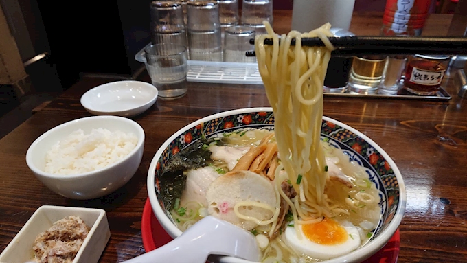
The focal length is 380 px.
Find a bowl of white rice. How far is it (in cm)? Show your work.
Location: (88, 156)
Endpoints: (30, 168), (143, 143)
Size in pixels = √((143 - 30)² + (168 - 143)²) = 116 px
True size ≈ 10.7 cm
Depth = focal length × true size / size in pixels = 380 × 10.7 / 116 = 35.1 cm
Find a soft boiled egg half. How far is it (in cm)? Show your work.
Location: (324, 239)
Endpoints: (286, 239), (359, 238)
Size in pixels = √((359 - 286)² + (239 - 238)²) = 73 px
True size ≈ 5.6 cm
Depth = focal length × true size / size in pixels = 380 × 5.6 / 73 = 29.2 cm
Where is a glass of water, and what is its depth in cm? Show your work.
Location: (167, 69)
Endpoints: (161, 44), (175, 97)
Size in pixels = √((175 - 161)² + (97 - 44)²) = 55 px
True size ≈ 8.1 cm
Depth = focal length × true size / size in pixels = 380 × 8.1 / 55 = 56.0 cm
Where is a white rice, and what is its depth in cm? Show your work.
Location: (88, 151)
Endpoints: (46, 162), (137, 139)
Size in pixels = √((137 - 46)² + (162 - 139)²) = 94 px
True size ≈ 8.9 cm
Depth = focal length × true size / size in pixels = 380 × 8.9 / 94 = 36.0 cm
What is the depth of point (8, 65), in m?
0.770
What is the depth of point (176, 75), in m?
0.549
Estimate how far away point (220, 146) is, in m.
0.372
